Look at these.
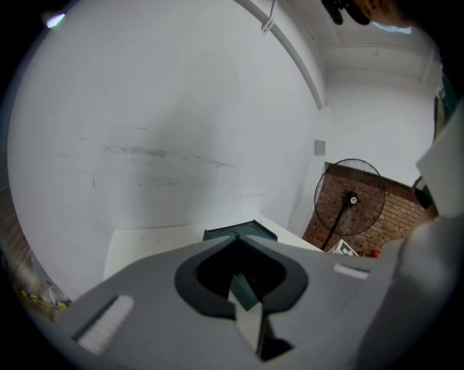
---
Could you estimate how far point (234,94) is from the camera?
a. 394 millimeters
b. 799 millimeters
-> a
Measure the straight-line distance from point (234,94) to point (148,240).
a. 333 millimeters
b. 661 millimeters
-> b
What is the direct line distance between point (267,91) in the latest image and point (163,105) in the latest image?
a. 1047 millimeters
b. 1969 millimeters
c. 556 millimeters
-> c
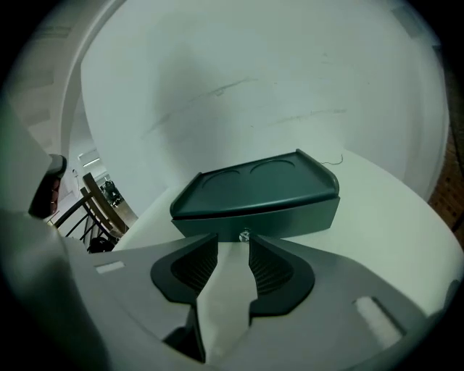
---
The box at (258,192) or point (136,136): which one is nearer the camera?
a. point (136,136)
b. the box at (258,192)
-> b
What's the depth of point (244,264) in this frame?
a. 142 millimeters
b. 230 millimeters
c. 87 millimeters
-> a
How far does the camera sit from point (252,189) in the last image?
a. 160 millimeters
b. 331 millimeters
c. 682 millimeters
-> a
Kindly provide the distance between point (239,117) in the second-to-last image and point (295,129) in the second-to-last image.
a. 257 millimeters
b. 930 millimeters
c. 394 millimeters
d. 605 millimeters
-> d
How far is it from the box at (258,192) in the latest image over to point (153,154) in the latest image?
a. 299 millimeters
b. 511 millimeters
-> b
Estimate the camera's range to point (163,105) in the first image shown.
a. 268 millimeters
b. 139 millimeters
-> a
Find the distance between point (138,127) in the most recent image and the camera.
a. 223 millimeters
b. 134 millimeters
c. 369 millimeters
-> c
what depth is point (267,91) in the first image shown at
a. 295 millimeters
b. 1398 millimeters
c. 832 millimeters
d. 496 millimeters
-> d
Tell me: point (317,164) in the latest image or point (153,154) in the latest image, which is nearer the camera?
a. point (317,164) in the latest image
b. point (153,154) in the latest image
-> a
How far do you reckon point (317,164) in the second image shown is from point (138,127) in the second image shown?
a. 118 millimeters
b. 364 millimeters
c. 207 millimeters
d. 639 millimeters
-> d
